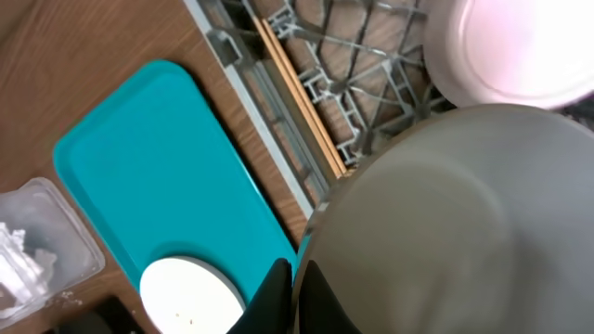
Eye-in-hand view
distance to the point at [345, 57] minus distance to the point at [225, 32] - 5.8cm
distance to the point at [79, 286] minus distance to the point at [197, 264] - 14.0cm
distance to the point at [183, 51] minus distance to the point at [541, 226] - 22.4cm
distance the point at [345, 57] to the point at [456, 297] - 23.0cm
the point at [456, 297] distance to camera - 13.5cm
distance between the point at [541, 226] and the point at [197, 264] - 40.5cm
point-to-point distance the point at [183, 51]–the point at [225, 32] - 13.7cm
